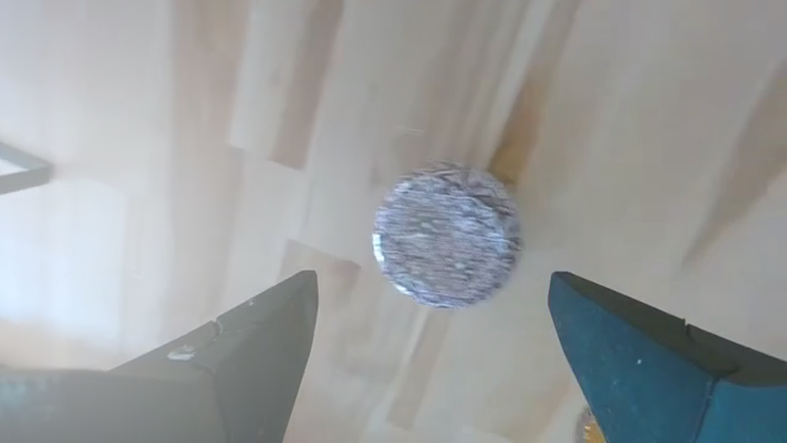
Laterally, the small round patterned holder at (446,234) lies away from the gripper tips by 1.1 centimetres to the right.
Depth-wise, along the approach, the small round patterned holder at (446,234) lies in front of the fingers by 5.9 centimetres.
